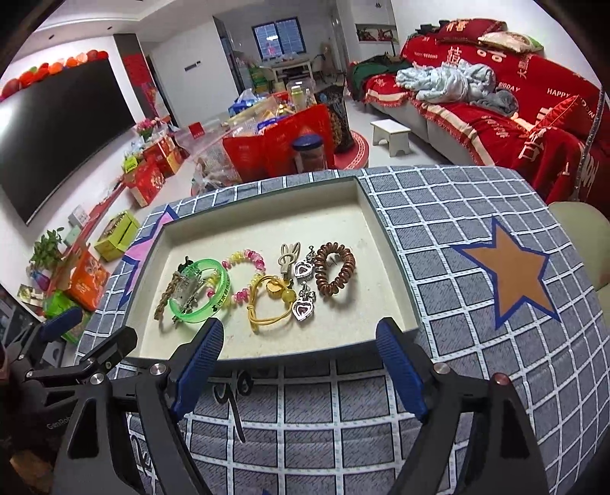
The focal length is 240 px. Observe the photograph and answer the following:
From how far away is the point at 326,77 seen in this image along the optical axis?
13.423 feet

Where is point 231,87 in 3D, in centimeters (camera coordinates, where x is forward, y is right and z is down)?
(343.5, -127.3, -328.1)

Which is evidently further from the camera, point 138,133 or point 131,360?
point 138,133

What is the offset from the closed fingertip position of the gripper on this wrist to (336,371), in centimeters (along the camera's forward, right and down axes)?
(4.2, 2.9, 5.2)

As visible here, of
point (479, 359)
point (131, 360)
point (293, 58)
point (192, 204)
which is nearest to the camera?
point (479, 359)

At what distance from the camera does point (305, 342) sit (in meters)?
0.190

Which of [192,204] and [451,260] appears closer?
[451,260]

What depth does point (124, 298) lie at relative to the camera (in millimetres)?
279

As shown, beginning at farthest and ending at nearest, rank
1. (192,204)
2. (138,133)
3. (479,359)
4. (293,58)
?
(293,58)
(138,133)
(192,204)
(479,359)

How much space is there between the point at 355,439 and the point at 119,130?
3.016m

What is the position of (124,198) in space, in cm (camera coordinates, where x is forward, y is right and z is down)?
(167.1, -160.5, -56.7)

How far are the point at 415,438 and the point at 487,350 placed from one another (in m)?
0.097

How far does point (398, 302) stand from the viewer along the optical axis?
19.3 cm

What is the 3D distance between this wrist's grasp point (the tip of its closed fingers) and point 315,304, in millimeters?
84

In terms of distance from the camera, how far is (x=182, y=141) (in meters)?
0.719

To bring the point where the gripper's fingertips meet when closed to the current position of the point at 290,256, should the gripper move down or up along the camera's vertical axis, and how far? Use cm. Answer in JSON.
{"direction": "up", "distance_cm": 4.0}

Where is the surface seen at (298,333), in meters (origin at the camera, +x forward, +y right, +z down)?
(0.197, 0.000, 0.063)

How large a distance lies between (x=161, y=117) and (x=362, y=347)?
3875mm

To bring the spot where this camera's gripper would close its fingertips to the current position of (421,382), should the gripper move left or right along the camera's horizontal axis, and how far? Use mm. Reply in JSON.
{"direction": "right", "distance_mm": 41}

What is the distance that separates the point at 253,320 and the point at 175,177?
245.6 centimetres

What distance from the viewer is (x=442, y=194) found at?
28.0cm

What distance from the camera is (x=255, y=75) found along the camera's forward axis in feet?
14.325

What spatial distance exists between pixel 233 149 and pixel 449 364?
28.75 inches

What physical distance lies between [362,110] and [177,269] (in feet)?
9.343

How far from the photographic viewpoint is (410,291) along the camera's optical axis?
16.4 cm

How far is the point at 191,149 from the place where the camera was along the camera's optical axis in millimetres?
746

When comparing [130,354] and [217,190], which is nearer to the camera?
[130,354]
